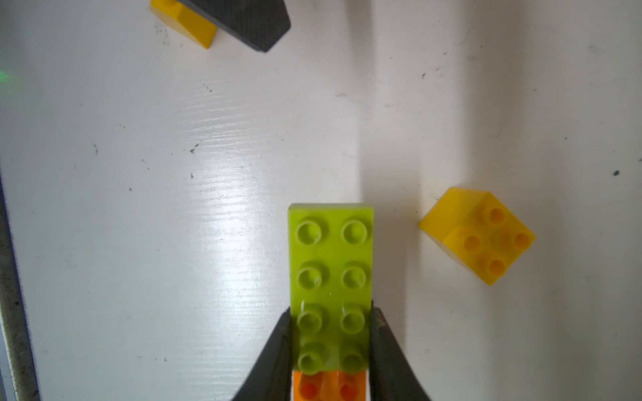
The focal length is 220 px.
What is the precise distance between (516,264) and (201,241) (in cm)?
21.3

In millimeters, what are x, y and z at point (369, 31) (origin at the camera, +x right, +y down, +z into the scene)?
(28, -95, 138)

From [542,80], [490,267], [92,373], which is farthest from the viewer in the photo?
[92,373]

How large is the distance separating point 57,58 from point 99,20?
3.6cm

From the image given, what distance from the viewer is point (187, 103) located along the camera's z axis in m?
0.144

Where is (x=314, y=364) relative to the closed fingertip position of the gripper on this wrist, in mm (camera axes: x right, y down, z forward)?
(-4, 6, -13)

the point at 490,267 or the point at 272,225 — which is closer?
the point at 490,267

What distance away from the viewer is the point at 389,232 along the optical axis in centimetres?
15.0

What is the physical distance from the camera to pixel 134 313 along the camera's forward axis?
15.7 cm

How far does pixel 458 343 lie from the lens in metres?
0.157

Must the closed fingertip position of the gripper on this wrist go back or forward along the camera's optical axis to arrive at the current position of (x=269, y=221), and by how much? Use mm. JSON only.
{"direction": "forward", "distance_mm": 55}

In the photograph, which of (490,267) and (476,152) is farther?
(476,152)

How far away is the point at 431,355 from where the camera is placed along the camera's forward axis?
0.520ft

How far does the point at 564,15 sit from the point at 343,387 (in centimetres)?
22.7

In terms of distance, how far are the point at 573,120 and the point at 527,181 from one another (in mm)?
44

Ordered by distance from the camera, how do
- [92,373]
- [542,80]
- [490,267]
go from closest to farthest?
[490,267], [542,80], [92,373]

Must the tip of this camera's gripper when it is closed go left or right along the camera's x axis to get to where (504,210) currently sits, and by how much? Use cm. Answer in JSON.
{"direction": "right", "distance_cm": 8.3}

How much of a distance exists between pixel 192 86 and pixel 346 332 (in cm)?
15.7

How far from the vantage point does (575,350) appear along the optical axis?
6.18 inches

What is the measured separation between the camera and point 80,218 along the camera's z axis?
0.496 ft

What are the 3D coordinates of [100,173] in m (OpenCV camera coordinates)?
(-0.148, -0.015, 0.148)

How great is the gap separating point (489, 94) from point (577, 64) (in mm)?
56

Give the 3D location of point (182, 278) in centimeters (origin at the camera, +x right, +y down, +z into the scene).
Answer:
(-9.7, 5.2, 15.4)

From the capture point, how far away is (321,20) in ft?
0.453

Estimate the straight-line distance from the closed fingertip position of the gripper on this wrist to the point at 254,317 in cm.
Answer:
8.3

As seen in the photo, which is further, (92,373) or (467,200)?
(92,373)

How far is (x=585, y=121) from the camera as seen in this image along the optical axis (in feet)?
0.466
